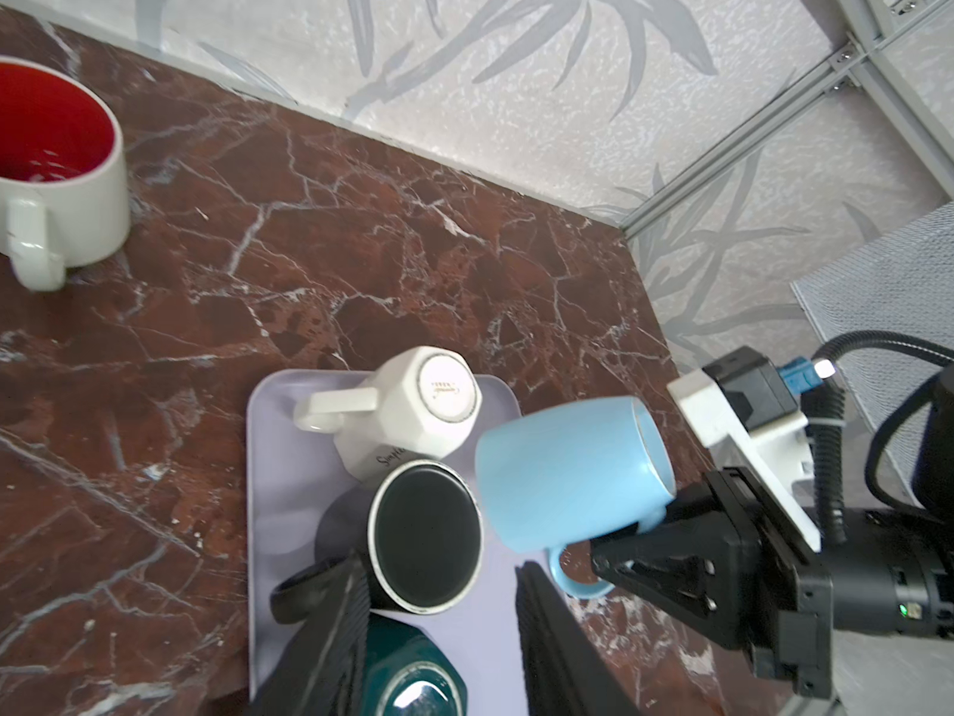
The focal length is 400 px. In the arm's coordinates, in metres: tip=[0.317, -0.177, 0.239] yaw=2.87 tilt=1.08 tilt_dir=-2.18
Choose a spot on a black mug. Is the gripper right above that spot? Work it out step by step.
Black mug: pixel (424, 536)
Going straight down, the gripper lands at: (270, 599)
Gap right in the image ~ 0.072 m
Gap up in the image ~ 0.029 m
Image right, in the arm's axes = (cos(yaw), sin(yaw)) = (cos(2.87), sin(2.87)) = (-0.963, 0.268)
Image up, in the arm's axes = (-sin(yaw), cos(yaw)) = (-0.268, -0.963)
Move = gap right * image right + gap up * image up = 0.072 * (-0.963, 0.268) + 0.029 * (-0.268, -0.963) = (-0.077, -0.009) m
New position = tip + move = (0.317, -0.177) + (-0.077, -0.009) = (0.240, -0.186) m
Distance to move = sqrt((-0.077)**2 + (-0.009)**2) = 0.078 m
Lined up (within 0.02 m)? 0.078 >= 0.02, so no
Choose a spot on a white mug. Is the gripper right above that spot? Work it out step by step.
White mug: pixel (415, 409)
Going straight down, the gripper lands at: (270, 599)
Gap right in the image ~ 0.054 m
Gap up in the image ~ 0.095 m
Image right, in the arm's axes = (cos(yaw), sin(yaw)) = (cos(2.87), sin(2.87)) = (-0.963, 0.268)
Image up, in the arm's axes = (-sin(yaw), cos(yaw)) = (-0.268, -0.963)
Move = gap right * image right + gap up * image up = 0.054 * (-0.963, 0.268) + 0.095 * (-0.268, -0.963) = (-0.077, -0.077) m
New position = tip + move = (0.317, -0.177) + (-0.077, -0.077) = (0.240, -0.254) m
Distance to move = sqrt((-0.077)**2 + (-0.077)**2) = 0.109 m
Lined up (within 0.02 m)? 0.109 >= 0.02, so no
